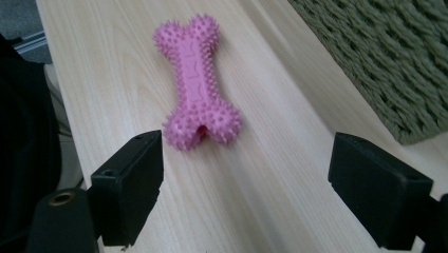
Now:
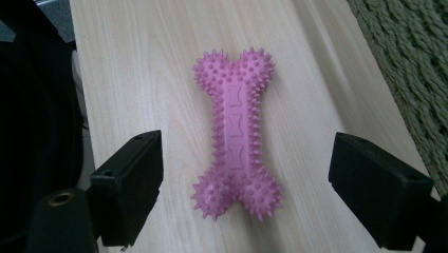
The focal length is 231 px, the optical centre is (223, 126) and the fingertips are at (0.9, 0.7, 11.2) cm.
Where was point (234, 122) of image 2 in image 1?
[190, 67]
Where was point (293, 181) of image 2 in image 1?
[251, 116]
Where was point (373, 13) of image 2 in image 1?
out of view
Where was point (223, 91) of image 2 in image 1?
[178, 47]
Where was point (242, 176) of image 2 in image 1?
[202, 104]
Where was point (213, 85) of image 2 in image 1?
[170, 45]
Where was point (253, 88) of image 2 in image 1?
[203, 42]
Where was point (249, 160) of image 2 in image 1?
[207, 92]
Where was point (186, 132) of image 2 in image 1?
[154, 94]
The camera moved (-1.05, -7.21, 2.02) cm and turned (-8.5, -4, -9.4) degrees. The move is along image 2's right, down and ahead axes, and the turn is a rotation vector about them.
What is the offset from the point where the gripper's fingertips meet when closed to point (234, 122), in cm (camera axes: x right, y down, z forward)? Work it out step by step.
Same point in image 1: (190, 67)
Lens distortion: small
Without the rotation = (190, 67) rotated by (8.5, 4, 9.4) degrees = (218, 26)
Shift in y = 26 - 122 = -96 px
Pixels from centre = 26 - 126 = -100 px
Depth = (focal length × move down - pixels from centre × move ahead) / shift = (231 × (-7.21) - (-100) × 2.02) / (-96) = (-1665.51 - (-202)) / (-96) = -1463.51 / (-96) = 15.2 cm
Right of the camera = (x - centre x) × depth / focal length = (234 - 223) × 15.2 / 231 = 0.7 cm
Down from the camera = (y - centre y) × depth / focal length = (122 - 126) × 15.2 / 231 = -0.3 cm
From the fingertips = (right, down, depth) - fingertips = (0.7, -0.3, 15.2) - (0.9, 0.7, 11.2) = (-0.2, -1.0, 4.0) cm
Would closing now pinch that exact spot? no
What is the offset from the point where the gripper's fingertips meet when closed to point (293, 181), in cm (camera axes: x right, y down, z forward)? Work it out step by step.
Same point in image 1: (251, 116)
Lens distortion: small
Without the rotation = (251, 116) rotated by (8.5, 4, 9.4) degrees = (272, 87)
Shift in y = 87 - 181 = -94 px
Pixels from centre = 87 - 126 = -39 px
Depth = (focal length × move down - pixels from centre × move ahead) / shift = (231 × (-7.21) - (-39) × 2.02) / (-94) = (-1665.51 - (-78.78)) / (-94) = -1586.73 / (-94) = 16.9 cm
Right of the camera = (x - centre x) × depth / focal length = (293 - 223) × 16.9 / 231 = 5.1 cm
Down from the camera = (y - centre y) × depth / focal length = (181 - 126) × 16.9 / 231 = 4.0 cm
From the fingertips = (right, down, depth) - fingertips = (5.1, 4.0, 16.9) - (0.9, 0.7, 11.2) = (4.2, 3.3, 5.7) cm
Would closing now pinch that exact spot? no
